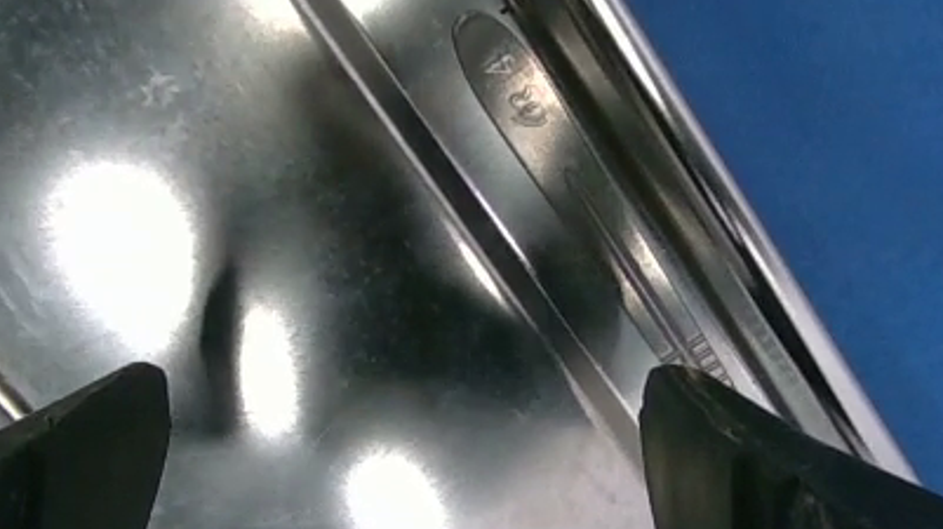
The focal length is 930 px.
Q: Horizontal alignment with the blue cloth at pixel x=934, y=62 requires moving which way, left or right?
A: Right.
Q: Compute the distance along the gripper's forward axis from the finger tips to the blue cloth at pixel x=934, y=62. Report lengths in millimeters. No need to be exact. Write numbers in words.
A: Forty-eight millimetres.
